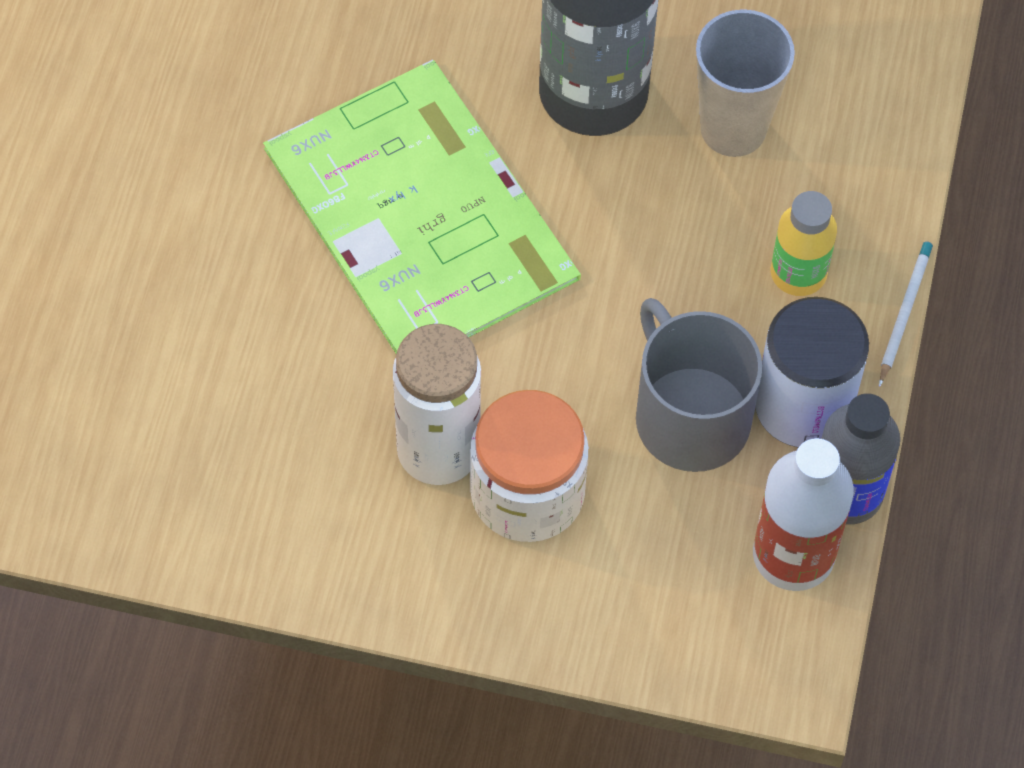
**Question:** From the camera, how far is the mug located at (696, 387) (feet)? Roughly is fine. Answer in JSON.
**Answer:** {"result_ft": 7}

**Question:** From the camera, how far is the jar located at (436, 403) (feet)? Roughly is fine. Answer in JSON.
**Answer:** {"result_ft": 7}

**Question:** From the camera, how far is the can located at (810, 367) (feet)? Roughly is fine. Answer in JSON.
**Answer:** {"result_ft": 7}

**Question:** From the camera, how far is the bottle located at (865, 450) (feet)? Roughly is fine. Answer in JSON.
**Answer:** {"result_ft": 7}

